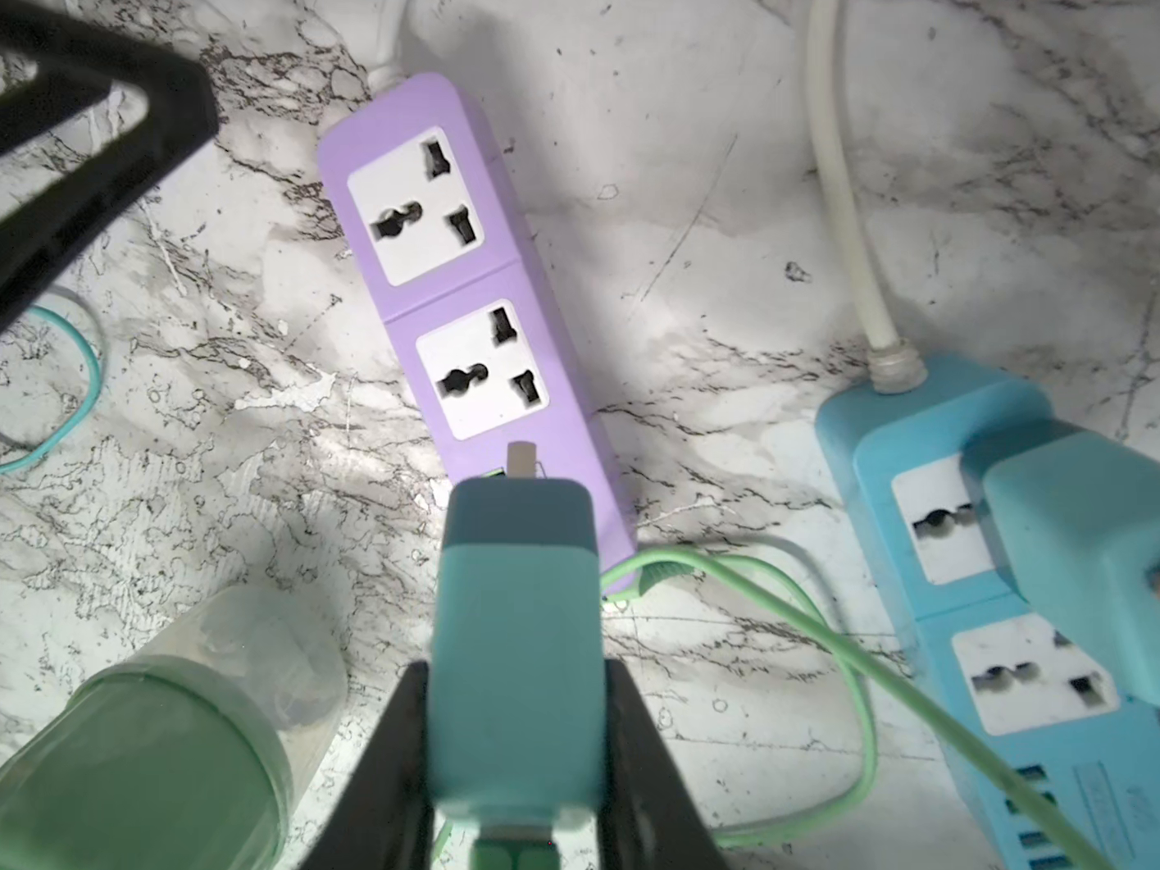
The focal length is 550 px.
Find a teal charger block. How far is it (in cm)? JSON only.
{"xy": [514, 699], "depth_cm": 7.7}
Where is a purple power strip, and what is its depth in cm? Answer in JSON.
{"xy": [498, 271], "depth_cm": 16.3}
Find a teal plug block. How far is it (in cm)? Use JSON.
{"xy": [1094, 517], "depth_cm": 11.1}
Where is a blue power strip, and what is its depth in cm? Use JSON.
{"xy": [1094, 757], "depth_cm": 16.0}
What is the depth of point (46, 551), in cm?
27.0
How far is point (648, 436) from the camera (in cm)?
19.6
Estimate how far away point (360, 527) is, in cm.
23.0
